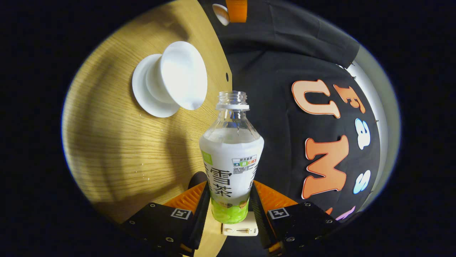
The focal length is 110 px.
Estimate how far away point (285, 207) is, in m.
0.064
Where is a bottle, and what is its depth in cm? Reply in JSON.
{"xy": [232, 142], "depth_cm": 8.2}
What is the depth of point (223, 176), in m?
0.089
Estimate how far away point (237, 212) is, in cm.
10.8
